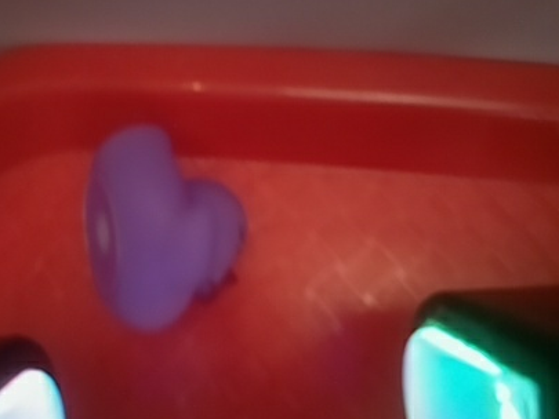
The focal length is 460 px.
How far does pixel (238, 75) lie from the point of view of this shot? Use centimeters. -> 8.9 centimeters, roughly.
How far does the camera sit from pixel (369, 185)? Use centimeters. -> Roughly 9.6 centimeters from the viewpoint.
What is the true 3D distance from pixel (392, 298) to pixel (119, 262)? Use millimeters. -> approx 53 millimeters
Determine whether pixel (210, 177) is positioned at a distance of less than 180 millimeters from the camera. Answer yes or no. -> Yes
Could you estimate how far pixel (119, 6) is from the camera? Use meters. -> It's 0.087 meters away.
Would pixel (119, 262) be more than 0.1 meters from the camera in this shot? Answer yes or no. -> No
